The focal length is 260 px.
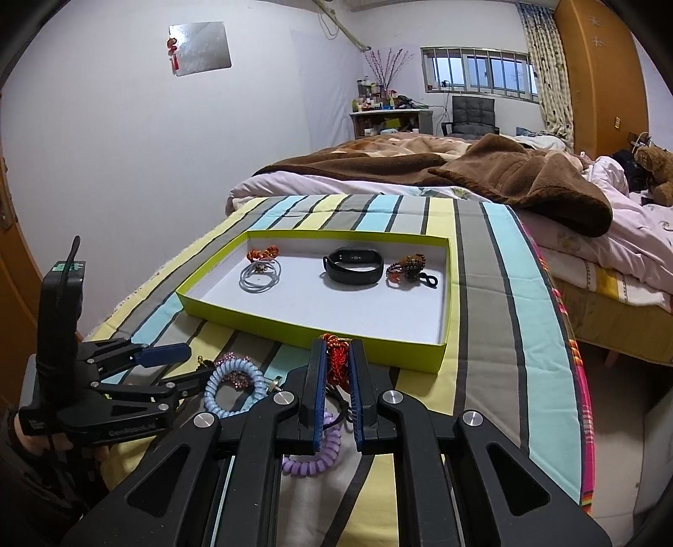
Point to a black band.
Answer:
(353, 265)

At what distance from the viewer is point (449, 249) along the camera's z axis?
0.244 m

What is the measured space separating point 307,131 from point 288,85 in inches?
17.08

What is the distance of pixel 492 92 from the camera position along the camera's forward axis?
1.668 metres

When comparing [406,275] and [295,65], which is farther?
[295,65]

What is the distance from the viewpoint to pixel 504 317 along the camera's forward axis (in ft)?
0.653

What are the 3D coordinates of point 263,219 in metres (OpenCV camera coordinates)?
(-0.136, -0.120, 0.473)

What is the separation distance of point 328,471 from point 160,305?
0.303 meters

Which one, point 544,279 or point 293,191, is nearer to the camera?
point 544,279

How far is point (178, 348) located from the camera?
210mm

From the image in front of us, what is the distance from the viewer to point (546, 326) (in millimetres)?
174

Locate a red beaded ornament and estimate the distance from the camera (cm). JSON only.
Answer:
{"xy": [339, 362], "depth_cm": 11.9}

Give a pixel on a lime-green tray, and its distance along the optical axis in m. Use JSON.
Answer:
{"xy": [295, 335], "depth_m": 0.202}

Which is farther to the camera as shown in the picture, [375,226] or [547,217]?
[547,217]

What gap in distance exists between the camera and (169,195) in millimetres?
1118

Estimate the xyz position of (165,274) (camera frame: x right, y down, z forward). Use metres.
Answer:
(-0.282, -0.014, 0.367)

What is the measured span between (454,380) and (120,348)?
11.48 inches

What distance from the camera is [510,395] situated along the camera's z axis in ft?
0.462

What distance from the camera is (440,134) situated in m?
2.181

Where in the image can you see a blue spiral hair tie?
[234, 379]

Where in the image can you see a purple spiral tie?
(311,461)

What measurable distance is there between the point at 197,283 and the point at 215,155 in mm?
1344
